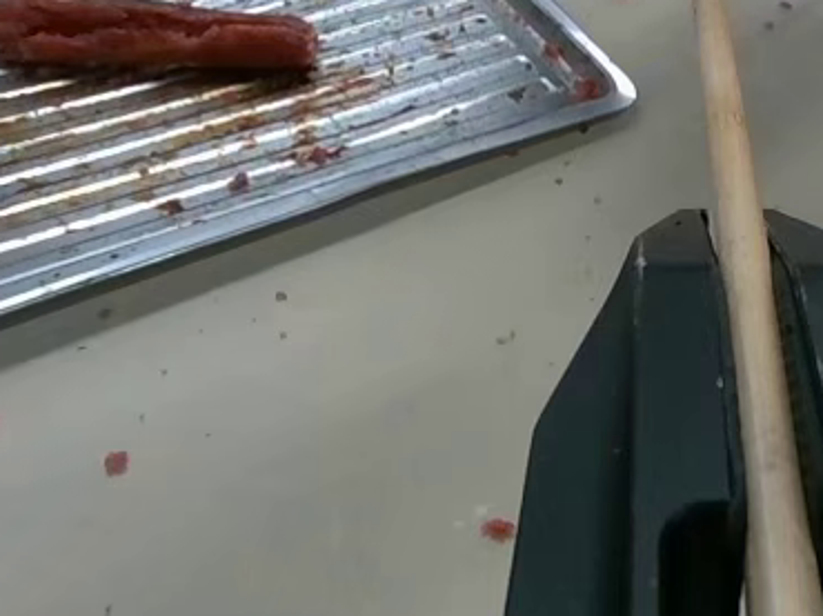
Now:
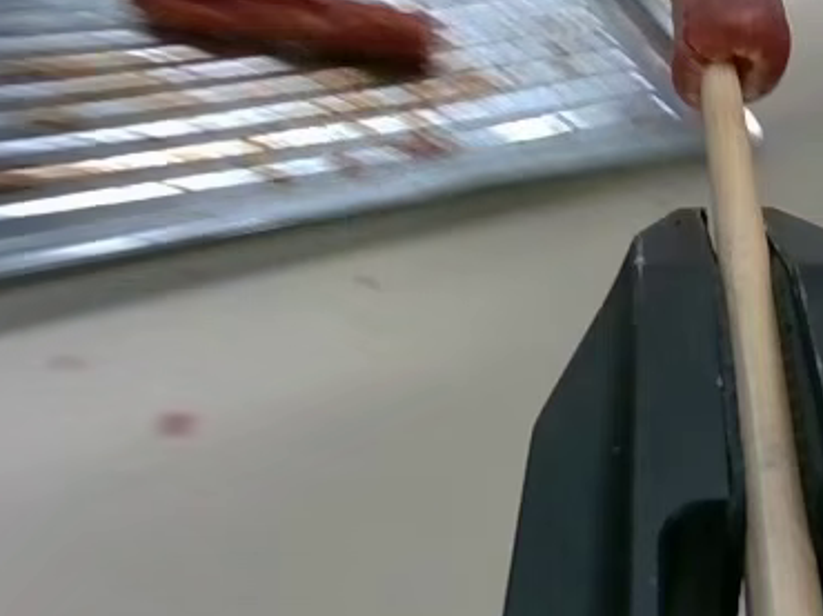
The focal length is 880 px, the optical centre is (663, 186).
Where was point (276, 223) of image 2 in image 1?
[181, 254]
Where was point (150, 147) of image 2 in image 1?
[28, 195]
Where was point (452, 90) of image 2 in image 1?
[343, 95]
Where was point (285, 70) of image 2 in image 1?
[162, 94]
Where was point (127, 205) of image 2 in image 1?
[19, 252]
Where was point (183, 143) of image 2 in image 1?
[64, 185]
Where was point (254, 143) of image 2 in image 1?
[140, 174]
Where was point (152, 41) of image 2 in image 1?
[11, 80]
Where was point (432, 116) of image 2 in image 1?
[325, 124]
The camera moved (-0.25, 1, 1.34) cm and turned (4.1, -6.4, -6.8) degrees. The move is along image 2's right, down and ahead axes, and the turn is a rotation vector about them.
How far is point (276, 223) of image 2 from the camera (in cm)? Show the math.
Same point in image 1: (181, 254)
Lens distortion: small
With the camera's turn undone = (181, 254) rotated by (-4.1, 6.4, 6.8) degrees = (291, 263)
Parallax in y = 263 - 223 = 40 px
Pixels from centre = 263 - 186 = 77 px
Depth = (focal length · move down - pixels from centre · move ahead) / parallax = (880 · 1 - 77 · 1.34) / 40 = (880 - 103.18) / 40 = 776.82 / 40 = 19.4 cm
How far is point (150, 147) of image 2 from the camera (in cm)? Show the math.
Same point in image 1: (28, 195)
Lens distortion: too large to triangulate
Depth by eye ≈ 21.7 cm
